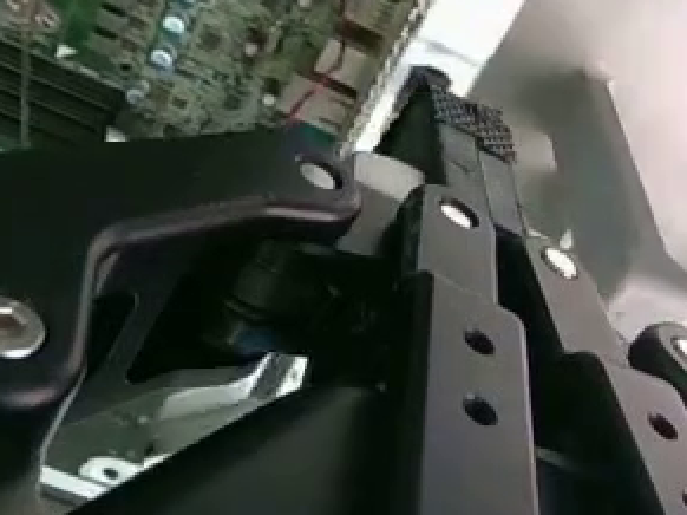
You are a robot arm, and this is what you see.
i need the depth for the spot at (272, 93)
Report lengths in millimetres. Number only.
366
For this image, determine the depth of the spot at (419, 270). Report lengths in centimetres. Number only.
10.7
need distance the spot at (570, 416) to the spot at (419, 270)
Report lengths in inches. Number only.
0.9
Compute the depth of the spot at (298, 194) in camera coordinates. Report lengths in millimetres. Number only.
109
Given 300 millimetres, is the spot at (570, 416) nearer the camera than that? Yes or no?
yes
